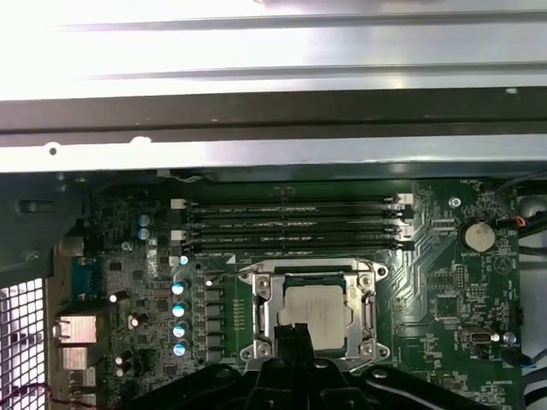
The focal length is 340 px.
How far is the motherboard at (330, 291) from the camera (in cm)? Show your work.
Physical size ≈ 30.3 cm
Opposite edges: (75, 287), (518, 295)
Size in pixels = √((518 - 75)² + (295 - 287)²) = 443 px
Distance = focal length · physical size / size in pixels = 340 · 30.3 / 443 = 23.3 cm
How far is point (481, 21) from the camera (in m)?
0.256
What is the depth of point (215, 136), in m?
0.085
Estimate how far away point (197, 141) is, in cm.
8.6
